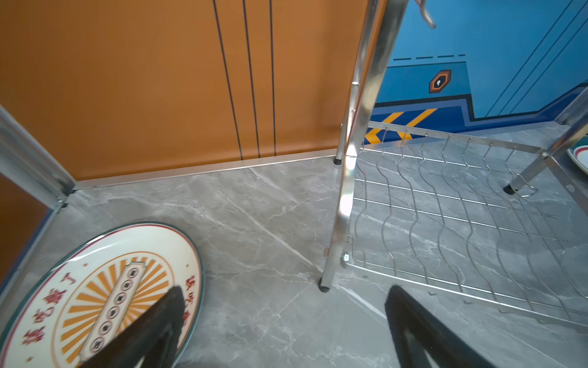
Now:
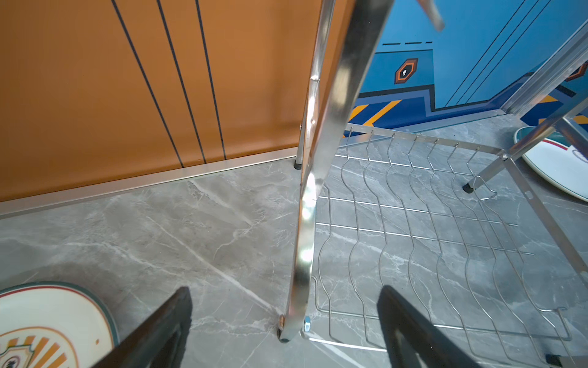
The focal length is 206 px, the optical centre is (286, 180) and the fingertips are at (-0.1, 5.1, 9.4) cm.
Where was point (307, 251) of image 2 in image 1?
[346, 196]
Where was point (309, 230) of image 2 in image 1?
[349, 182]
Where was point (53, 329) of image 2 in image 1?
[158, 255]
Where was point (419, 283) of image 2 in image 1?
[452, 265]
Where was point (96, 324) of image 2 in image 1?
[188, 255]
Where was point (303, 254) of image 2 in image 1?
[343, 200]
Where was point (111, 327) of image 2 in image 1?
[198, 258]
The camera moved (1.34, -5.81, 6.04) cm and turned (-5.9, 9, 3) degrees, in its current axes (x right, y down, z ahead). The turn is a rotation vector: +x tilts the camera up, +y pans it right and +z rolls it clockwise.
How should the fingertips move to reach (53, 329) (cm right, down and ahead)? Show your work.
Same point in image 1: (158, 255)
Lens distortion: small
Without the rotation = (158, 255) rotated by (5.9, -9, -3) degrees = (118, 247)
Shift in y = 247 - 329 = -82 px
Pixels from centre = 247 - 180 = 67 px
Depth = (focal length · move down - pixels from centre · move ahead) / shift = (206 · (-5.81) - 67 · 6.04) / (-82) = (-1196.86 - 404.68) / (-82) = -1601.54 / (-82) = 19.5 cm
Right of the camera ≈ -22.1 cm
Down from the camera ≈ 13.2 cm
From the fingertips = (right, down, depth) - fingertips = (-22.1, 13.2, 19.5) - (-0.1, 5.1, 9.4) = (-22.0, 8.1, 10.1) cm
Would the fingertips close on that exact spot? no
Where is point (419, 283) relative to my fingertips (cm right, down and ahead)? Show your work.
Same point in image 1: (452, 265)
Lens distortion: small
Without the rotation = (452, 265) rotated by (5.9, -9, -3) degrees = (403, 227)
Shift in y = 227 - 283 = -56 px
Pixels from centre = 227 - 180 = 47 px
Depth = (focal length · move down - pixels from centre · move ahead) / shift = (206 · (-5.81) - 47 · 6.04) / (-56) = (-1196.86 - 283.88) / (-56) = -1480.74 / (-56) = 26.4 cm
Right of the camera ≈ 17.1 cm
Down from the camera ≈ 12.3 cm
From the fingertips = (right, down, depth) - fingertips = (17.1, 12.3, 26.4) - (-0.1, 5.1, 9.4) = (17.2, 7.2, 17.0) cm
Would the fingertips close on that exact spot? no
